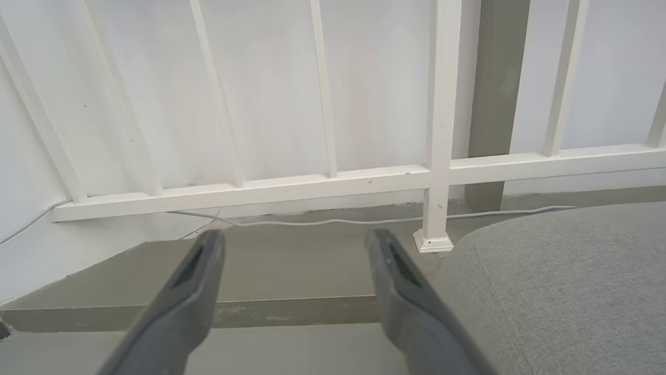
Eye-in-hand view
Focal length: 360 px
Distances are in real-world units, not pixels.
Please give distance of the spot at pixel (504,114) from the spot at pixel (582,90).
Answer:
Roughly 0.145m
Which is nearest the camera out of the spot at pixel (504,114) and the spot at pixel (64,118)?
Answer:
The spot at pixel (64,118)
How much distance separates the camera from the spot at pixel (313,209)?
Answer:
Roughly 0.993m
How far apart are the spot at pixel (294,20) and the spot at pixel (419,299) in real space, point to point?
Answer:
Roughly 0.853m
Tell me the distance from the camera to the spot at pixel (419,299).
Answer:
Roughly 0.083m
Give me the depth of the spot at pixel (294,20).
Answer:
Roughly 0.828m
